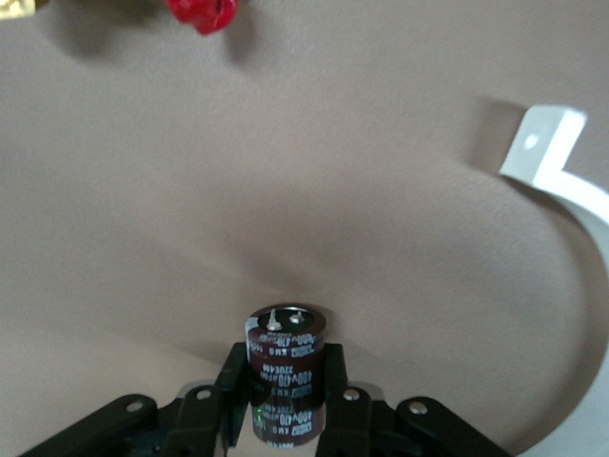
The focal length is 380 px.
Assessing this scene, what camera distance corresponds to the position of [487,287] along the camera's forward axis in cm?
15.7

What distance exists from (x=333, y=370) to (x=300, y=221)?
57mm

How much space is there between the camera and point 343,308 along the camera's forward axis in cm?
16.1

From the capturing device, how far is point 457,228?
0.494ft

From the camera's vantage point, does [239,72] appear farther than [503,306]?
No

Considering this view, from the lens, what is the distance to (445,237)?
152mm

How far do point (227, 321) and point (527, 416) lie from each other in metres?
0.145

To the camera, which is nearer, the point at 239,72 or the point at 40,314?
the point at 239,72

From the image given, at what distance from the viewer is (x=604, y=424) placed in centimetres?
15.5

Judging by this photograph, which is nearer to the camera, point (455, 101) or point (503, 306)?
point (455, 101)

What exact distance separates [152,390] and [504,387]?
160 millimetres

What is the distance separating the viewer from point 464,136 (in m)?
0.142

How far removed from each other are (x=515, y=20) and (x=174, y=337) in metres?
0.180

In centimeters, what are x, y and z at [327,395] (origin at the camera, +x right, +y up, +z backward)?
(0.8, -5.4, -12.3)

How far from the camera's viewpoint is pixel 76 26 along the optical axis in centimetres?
13.5

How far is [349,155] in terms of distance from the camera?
144 millimetres

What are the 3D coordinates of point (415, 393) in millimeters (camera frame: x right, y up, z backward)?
(50, -75, -171)

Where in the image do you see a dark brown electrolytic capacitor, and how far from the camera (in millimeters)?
[284, 383], 136 millimeters
